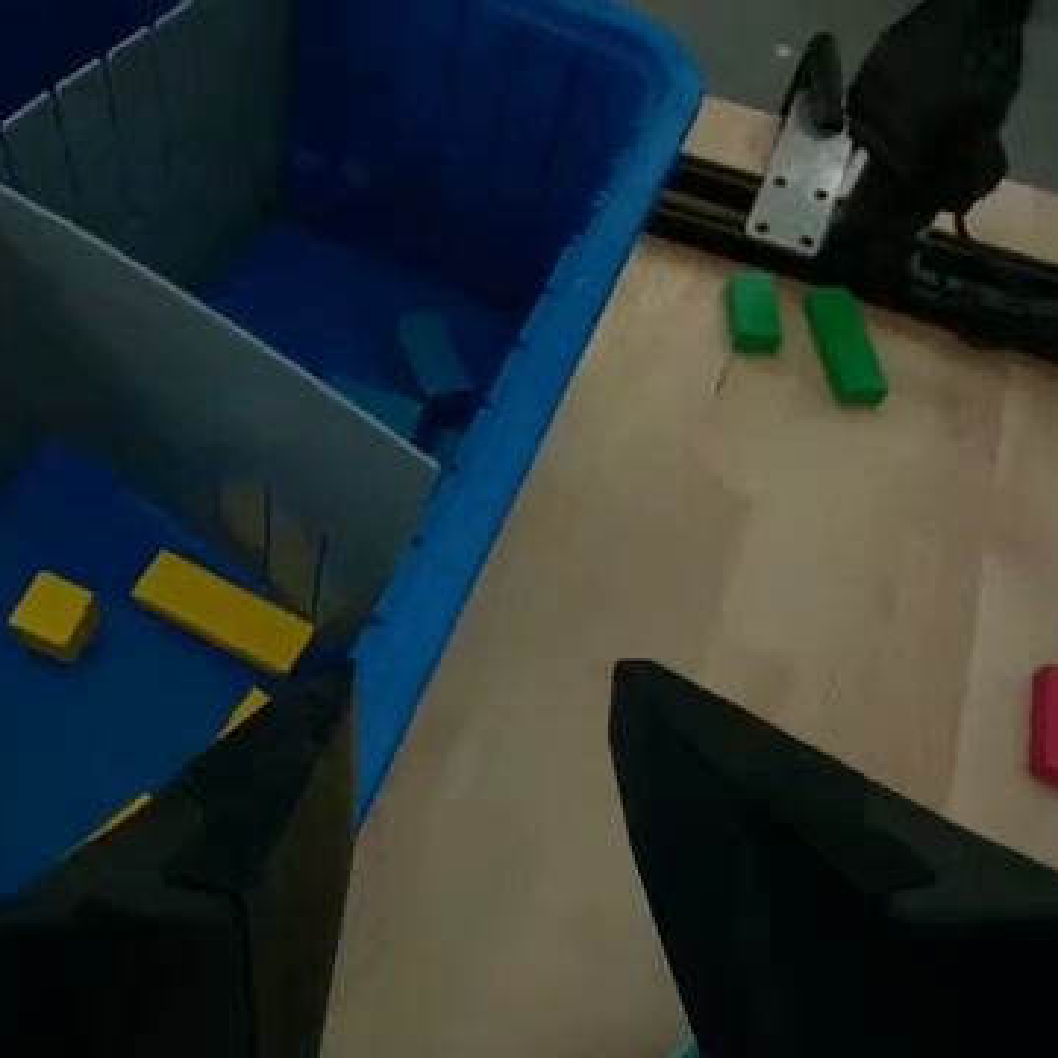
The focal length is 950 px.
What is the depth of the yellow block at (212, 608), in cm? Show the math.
True span ≈ 8.8 cm
Opposite edges: (145, 574), (300, 653)
Span in pixels = sqrt((300 - 145)^2 + (653 - 574)^2) = 174 px
Distance = focal length * true span / span in pixels = 950 * 8.8 / 174 = 48.0 cm
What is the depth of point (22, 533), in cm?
49.7
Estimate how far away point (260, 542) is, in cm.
46.1
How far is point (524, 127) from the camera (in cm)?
49.7
